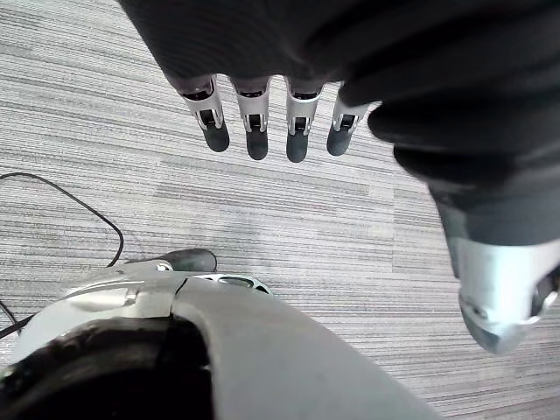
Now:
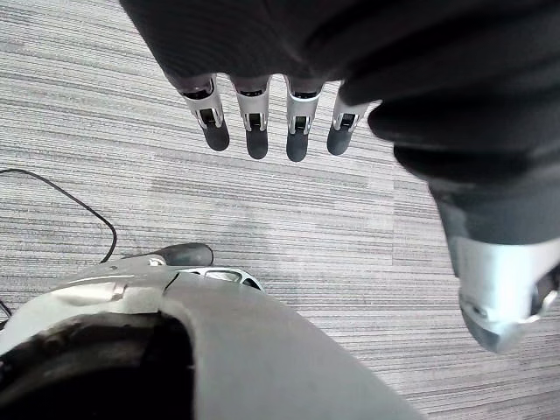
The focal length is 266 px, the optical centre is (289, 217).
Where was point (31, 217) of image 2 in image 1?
[36, 221]
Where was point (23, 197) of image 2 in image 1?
[28, 201]
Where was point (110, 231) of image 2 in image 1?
[117, 236]
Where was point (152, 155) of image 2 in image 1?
[158, 161]
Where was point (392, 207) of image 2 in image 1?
[392, 215]
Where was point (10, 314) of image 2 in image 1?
[13, 318]
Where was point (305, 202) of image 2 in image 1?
[308, 209]
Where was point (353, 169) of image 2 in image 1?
[355, 177]
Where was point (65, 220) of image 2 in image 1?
[70, 225]
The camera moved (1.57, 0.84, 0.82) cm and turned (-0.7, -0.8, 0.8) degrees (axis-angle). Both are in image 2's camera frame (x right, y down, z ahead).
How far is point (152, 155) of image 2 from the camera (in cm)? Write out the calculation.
In image 1: (158, 161)
Lens distortion: small
Corrected for the turn = (158, 161) rotated by (0.7, 0.8, -0.8) degrees = (161, 160)
Shift in x = 161 - 152 = 9 px, too small to triangulate
Depth by eye: about 56.3 cm
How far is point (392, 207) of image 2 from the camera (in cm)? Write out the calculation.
In image 1: (392, 215)
Lens distortion: small
Corrected for the turn = (392, 215) rotated by (0.7, 0.8, -0.8) degrees = (396, 210)
Shift in x = 396 - 392 = 4 px, too small to triangulate
Depth by eye: about 71.9 cm
